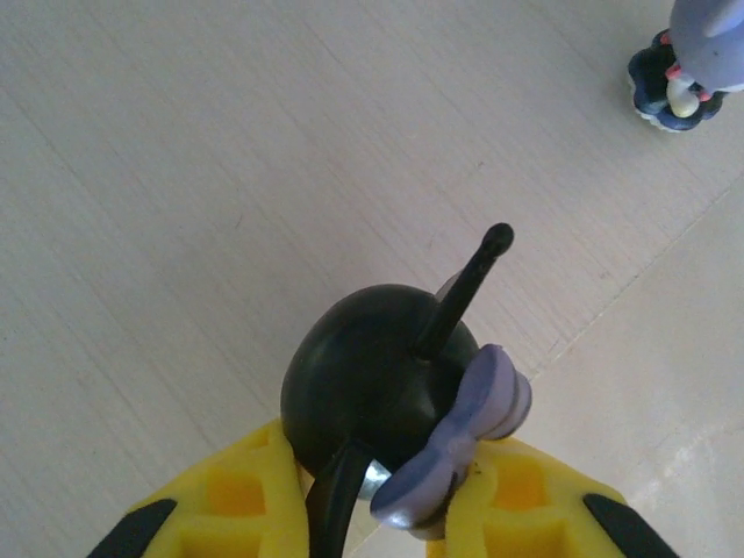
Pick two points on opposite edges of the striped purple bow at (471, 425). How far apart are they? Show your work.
Physical size ≈ 3.0 cm
Endpoints: (397, 528), (514, 368)
Size in the image = √((514 - 397)² + (528 - 368)²) = 198 px
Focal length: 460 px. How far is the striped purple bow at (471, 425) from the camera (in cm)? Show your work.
Distance = focal length × physical size / size in the image = 460 × 3.0 / 198 = 7.0 cm
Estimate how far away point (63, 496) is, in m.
0.109
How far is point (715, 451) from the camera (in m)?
0.186
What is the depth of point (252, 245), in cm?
12.1
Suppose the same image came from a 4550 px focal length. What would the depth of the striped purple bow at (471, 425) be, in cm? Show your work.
Distance = focal length × physical size / size in the image = 4550 × 3.0 / 198 = 68.9 cm
